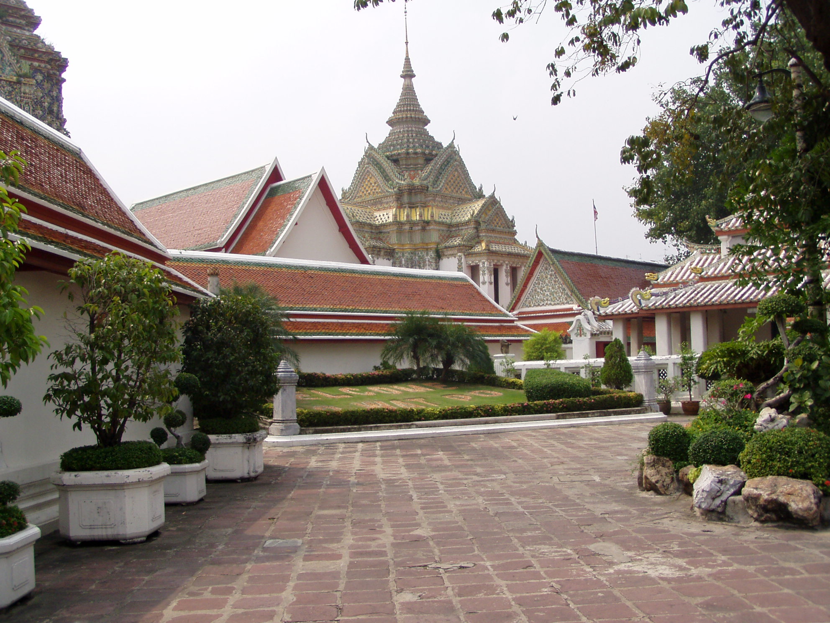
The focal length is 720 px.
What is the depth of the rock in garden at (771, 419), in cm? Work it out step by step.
Endpoints: (755, 419), (788, 419)
Real span: about 28.4 cm
Apparent span = 788 - 755 = 33 px
Depth = focal length * real span / apparent span = 720 * 28.4 / 33 = 619.6 cm
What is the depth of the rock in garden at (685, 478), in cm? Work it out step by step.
Endpoints: (692, 464), (688, 495)
Real span: about 28.3 cm
Apparent span = sqrt((692 - 688)^2 + (495 - 464)^2) = 31 px
Depth = focal length * real span / apparent span = 720 * 28.3 / 31 = 657.3 cm
